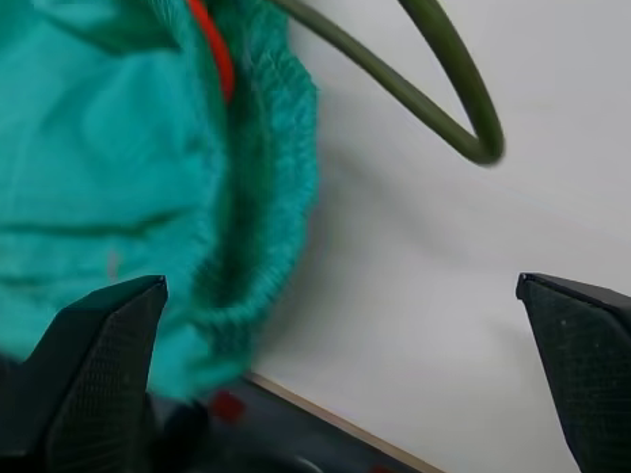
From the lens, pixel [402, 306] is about 16.4 centimetres away.
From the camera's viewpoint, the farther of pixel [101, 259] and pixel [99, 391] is pixel [101, 259].
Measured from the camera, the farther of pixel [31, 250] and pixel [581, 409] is pixel [31, 250].
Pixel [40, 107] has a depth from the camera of 19.2 centimetres.
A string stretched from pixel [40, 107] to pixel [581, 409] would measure 19.4 centimetres.
